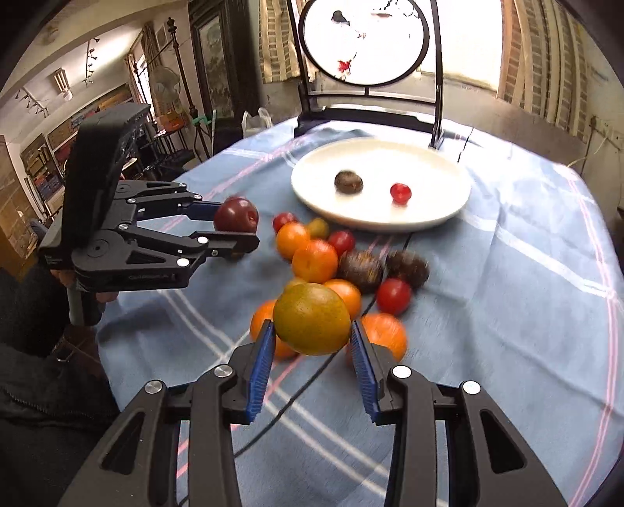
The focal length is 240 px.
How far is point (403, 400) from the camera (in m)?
0.062
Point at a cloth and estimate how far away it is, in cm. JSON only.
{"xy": [516, 310], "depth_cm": 17.1}
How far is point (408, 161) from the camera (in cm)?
36.2
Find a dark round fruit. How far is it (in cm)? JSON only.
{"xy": [347, 182], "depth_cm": 30.6}
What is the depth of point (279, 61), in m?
0.928
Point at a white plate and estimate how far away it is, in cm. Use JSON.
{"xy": [438, 183], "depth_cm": 31.2}
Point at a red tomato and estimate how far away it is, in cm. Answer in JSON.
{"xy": [393, 293], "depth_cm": 18.7}
